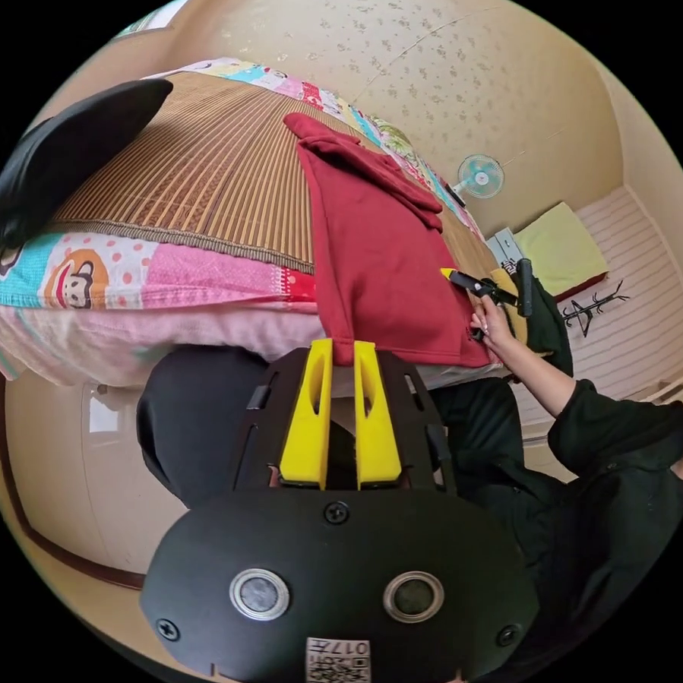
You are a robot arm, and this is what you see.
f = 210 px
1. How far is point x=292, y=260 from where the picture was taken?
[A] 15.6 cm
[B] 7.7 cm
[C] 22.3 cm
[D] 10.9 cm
[C]
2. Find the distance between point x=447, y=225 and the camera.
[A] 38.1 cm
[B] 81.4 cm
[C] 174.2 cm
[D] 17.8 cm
[B]
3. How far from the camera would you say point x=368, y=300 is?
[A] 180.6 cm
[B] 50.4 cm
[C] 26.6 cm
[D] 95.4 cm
[C]
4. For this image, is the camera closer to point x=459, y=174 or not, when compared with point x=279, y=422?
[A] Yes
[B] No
[B]
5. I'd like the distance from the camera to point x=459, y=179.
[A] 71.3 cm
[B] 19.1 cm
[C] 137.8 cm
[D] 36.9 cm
[C]
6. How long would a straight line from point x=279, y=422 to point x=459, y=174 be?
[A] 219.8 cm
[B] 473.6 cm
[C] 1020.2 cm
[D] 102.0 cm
[A]
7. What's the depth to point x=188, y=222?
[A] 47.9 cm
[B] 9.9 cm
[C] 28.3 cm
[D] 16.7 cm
[D]
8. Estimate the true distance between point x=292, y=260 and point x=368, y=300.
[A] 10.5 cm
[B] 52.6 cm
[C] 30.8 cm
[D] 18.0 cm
[A]
